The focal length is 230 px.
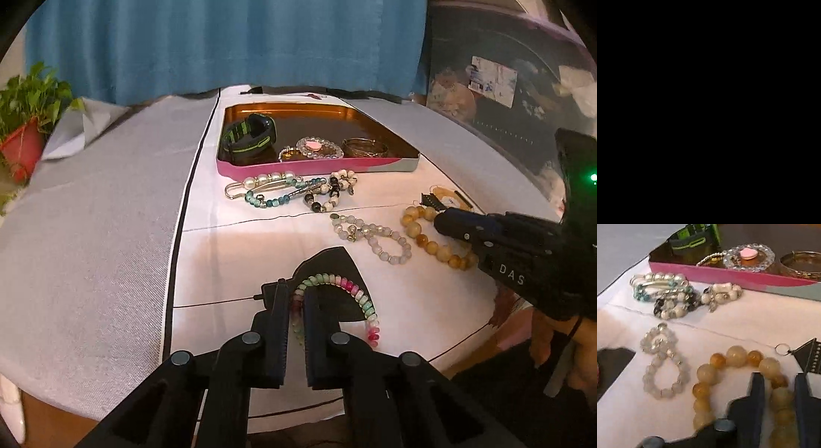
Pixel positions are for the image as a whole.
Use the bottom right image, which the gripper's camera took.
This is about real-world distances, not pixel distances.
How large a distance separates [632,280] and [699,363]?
0.157 meters

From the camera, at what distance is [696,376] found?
14.8cm

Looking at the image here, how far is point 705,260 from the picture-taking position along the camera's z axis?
0.865 ft

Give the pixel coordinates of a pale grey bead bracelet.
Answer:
(662, 365)

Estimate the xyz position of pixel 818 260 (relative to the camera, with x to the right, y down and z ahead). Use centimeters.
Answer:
(11.4, -8.2, 22.1)

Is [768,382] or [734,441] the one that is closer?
[734,441]

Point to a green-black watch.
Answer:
[695,237]

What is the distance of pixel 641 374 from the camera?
0.157m

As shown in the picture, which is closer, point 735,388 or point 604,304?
point 735,388

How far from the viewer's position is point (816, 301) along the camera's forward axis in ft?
0.580

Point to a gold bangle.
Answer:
(807,262)

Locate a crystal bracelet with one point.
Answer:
[748,257]

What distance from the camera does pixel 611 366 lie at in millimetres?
168

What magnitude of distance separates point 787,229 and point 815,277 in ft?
0.527

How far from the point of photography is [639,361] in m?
0.167

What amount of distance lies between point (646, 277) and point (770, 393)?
0.613 feet

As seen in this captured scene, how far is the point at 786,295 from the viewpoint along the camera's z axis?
0.612 feet

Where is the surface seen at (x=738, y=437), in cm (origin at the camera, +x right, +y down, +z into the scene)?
(0.9, 3.6, 7.8)

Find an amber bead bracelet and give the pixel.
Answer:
(735,358)

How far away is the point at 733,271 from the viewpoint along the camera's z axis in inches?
7.88

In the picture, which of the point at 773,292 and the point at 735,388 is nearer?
the point at 735,388

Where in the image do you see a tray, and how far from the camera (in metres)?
[815,289], 0.169 metres

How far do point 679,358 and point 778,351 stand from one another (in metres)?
0.067
